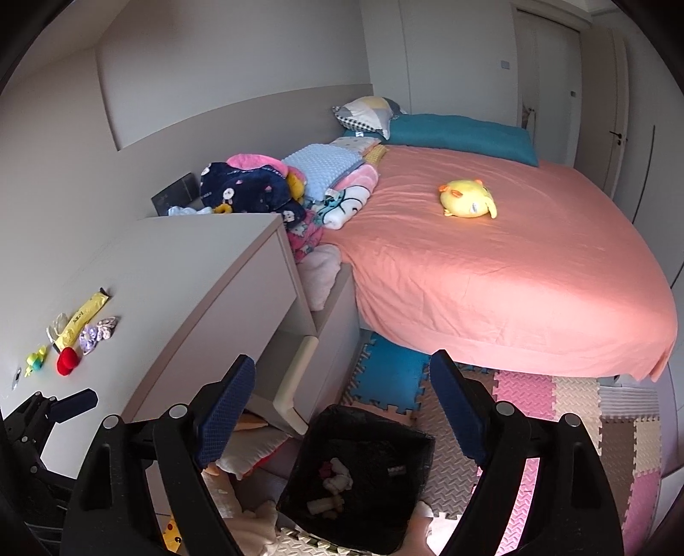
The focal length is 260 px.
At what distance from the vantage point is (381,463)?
2.279 feet

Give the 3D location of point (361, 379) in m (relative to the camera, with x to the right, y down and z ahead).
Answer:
(0.076, 0.354, 0.976)

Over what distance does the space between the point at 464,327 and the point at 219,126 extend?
1092mm

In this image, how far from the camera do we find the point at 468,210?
31.71 inches

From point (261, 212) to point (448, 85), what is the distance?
2.590m

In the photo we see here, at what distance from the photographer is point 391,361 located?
101.3 cm

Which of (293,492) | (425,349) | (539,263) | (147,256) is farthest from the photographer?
(425,349)

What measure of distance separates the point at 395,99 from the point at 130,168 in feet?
8.600

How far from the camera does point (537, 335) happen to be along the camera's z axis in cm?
67.5

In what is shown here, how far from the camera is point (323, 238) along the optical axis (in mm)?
828

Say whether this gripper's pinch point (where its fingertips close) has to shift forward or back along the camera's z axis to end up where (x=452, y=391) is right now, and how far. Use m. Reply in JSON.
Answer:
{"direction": "back", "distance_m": 0.041}

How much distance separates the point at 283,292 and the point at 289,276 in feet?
0.109

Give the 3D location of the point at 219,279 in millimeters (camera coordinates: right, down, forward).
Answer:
(-154, -11, 309)

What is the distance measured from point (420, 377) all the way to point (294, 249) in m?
0.667

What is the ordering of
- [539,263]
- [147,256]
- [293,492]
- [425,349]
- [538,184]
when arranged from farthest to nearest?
[538,184]
[425,349]
[539,263]
[293,492]
[147,256]

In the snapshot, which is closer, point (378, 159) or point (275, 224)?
point (275, 224)

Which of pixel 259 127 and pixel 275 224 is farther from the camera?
pixel 259 127

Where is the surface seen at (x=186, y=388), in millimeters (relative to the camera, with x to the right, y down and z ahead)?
(-191, 124, 267)

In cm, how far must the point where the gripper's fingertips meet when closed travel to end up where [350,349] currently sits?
83.0

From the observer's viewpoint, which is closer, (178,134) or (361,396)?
(178,134)

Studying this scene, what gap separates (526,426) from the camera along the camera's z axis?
0.061m

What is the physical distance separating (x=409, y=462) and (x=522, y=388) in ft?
1.770

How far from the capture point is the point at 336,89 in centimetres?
148.2

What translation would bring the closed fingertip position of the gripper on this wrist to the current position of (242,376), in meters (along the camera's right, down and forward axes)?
(-0.042, 0.000, -0.030)

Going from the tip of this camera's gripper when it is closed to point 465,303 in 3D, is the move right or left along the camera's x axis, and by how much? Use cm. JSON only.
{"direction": "right", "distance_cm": 36.8}

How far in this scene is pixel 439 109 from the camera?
2.111 m

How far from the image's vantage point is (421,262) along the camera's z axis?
0.731 metres
